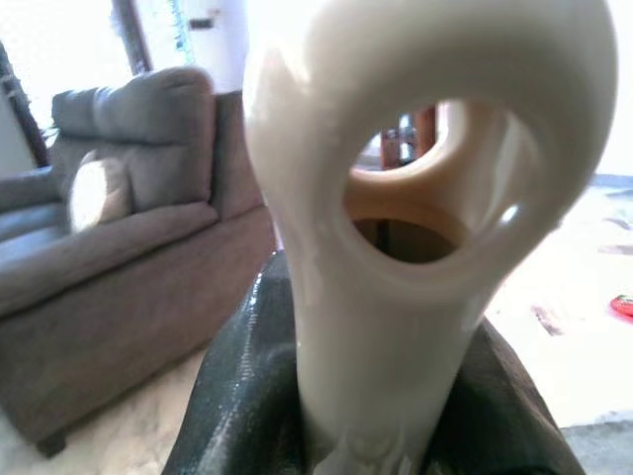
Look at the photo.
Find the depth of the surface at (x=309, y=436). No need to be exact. 6 cm
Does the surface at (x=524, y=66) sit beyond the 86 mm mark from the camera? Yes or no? No
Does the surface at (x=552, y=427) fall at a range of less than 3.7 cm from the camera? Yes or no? No
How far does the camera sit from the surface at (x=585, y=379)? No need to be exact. 98 cm
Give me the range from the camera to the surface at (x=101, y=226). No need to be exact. 97 cm
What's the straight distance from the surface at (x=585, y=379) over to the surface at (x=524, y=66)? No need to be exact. 117 cm
